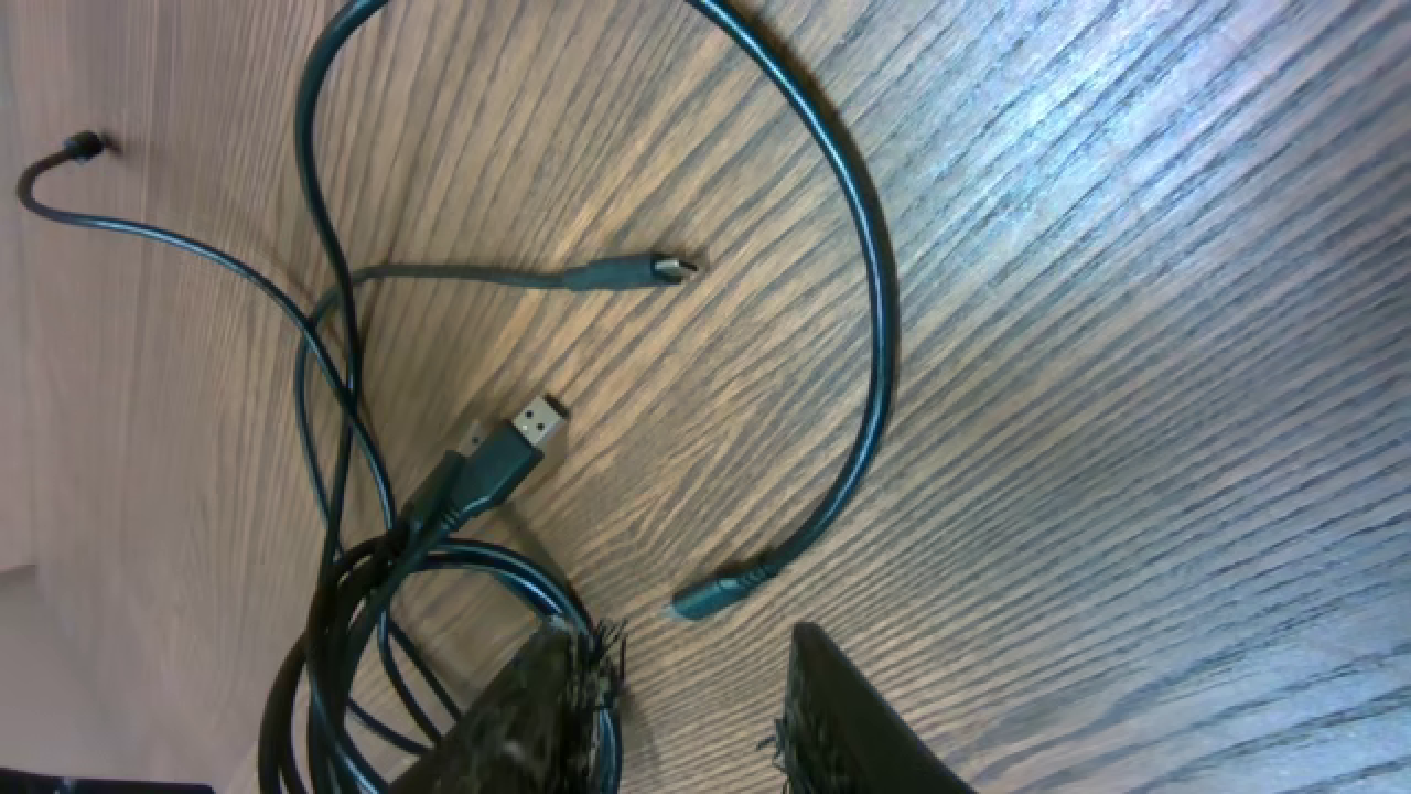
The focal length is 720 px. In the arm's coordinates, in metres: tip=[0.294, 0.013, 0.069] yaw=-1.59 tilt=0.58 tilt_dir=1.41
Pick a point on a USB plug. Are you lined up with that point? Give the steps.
USB plug: at (519, 431)
Spot straight below the gripper: (897, 452)
Gap right in the image: about -0.114 m
Gap up in the image: about -0.020 m (measured in the arm's xy plane; from this camera angle, the point appears above the landing spot)
Image right, in the arm's axes = (cos(yaw), sin(yaw)) = (cos(-1.59), sin(-1.59)) = (-0.019, -1.000)
Image up, in the arm's axes = (-sin(yaw), cos(yaw)) = (1.000, -0.019)
Move = gap right * image right + gap up * image up = -0.114 * (-0.019, -1.000) + (-0.020) * (1.000, -0.019) = (-0.018, 0.114) m
Goal = tip + move = (0.294, 0.013) + (-0.018, 0.114) = (0.276, 0.127) m
Distance to move = sqrt((-0.018)^2 + 0.114^2) = 0.115 m
Lined up (within 0.02 m)? 0.115 >= 0.02, so no
